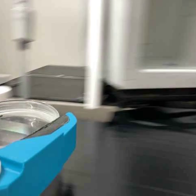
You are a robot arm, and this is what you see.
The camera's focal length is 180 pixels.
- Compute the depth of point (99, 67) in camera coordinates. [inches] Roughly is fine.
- About 14 in.
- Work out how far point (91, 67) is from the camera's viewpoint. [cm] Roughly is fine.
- The camera is 33 cm from point (91, 67).
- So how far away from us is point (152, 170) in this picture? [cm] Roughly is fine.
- It's roughly 21 cm from the lens.
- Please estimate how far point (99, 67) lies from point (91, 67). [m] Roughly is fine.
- Just about 0.02 m.
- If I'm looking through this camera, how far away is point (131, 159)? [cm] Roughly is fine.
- Estimated at 23 cm.
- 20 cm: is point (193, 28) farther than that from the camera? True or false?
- true
